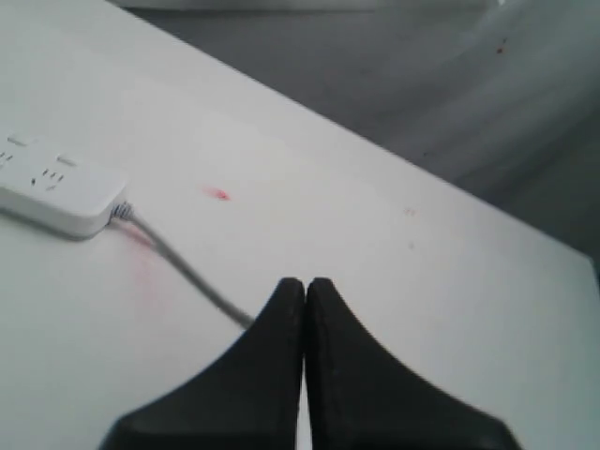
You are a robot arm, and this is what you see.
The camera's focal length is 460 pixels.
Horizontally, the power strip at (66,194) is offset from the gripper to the left.
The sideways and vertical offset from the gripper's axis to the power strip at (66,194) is 186 millimeters left and 49 millimeters down.
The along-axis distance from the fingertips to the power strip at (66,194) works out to 255 millimeters.
